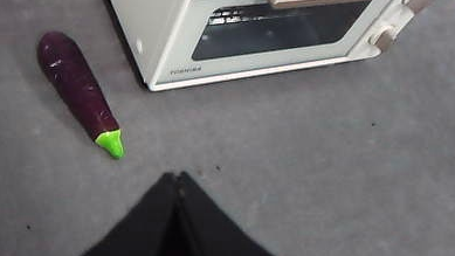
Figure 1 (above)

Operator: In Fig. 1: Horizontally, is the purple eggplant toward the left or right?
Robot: left
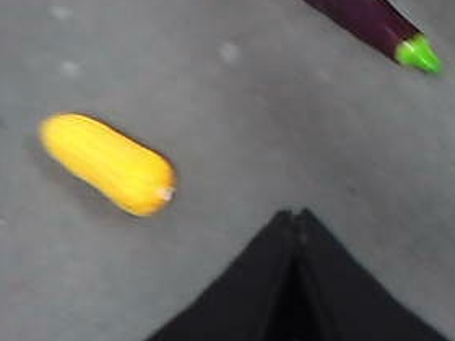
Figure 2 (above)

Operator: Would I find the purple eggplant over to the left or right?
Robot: right
